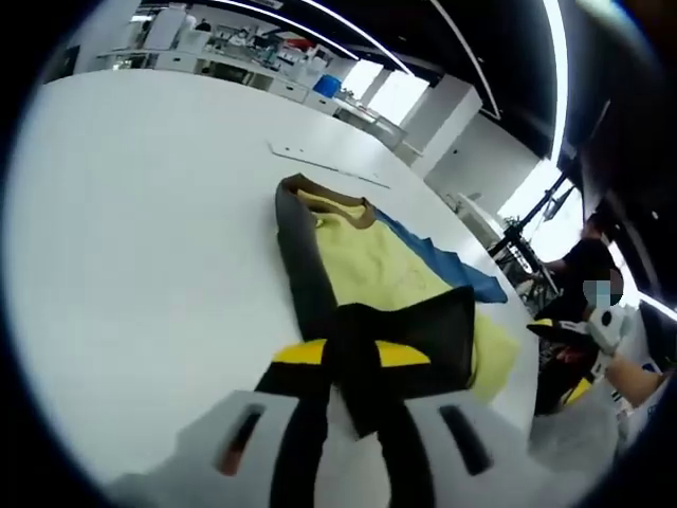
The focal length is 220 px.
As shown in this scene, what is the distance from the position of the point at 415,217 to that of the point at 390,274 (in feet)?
0.842

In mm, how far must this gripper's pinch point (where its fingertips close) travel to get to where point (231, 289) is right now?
80

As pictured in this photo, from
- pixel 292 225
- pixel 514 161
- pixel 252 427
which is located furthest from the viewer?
pixel 514 161

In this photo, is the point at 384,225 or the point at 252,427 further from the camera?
the point at 384,225

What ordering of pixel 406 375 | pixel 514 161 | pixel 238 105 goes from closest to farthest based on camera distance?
pixel 406 375 < pixel 238 105 < pixel 514 161

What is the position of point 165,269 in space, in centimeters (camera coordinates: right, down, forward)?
(-12.0, 1.4, 10.9)

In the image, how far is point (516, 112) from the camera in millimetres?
2922

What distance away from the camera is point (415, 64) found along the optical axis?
389.1cm

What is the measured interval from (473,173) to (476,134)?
3.304 ft

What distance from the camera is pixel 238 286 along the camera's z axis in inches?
5.40

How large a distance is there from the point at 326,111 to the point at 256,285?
2507 millimetres

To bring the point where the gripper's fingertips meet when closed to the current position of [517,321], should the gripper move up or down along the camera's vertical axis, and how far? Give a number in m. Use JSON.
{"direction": "down", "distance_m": 0.139}

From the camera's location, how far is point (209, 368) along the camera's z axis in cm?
9.0

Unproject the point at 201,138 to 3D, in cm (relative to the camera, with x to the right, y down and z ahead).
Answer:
(-20.3, -15.2, 23.0)

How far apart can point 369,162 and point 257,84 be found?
7.606 feet

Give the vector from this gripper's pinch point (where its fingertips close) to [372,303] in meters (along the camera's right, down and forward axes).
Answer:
(0.023, -0.005, 0.055)

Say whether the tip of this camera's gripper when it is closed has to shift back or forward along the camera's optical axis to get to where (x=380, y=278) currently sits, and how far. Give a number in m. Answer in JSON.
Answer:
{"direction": "forward", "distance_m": 0.088}

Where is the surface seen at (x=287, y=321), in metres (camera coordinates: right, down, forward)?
(-0.042, 0.049, 0.141)

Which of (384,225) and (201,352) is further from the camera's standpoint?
(384,225)

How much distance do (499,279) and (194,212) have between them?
2.422ft

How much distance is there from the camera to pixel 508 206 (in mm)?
3866

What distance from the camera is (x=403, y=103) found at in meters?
4.820

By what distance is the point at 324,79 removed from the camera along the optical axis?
6.513 feet

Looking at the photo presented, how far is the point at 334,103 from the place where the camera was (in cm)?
209.0

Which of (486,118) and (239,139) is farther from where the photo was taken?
(486,118)

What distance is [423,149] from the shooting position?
3914mm

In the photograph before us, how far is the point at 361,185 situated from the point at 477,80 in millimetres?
4694
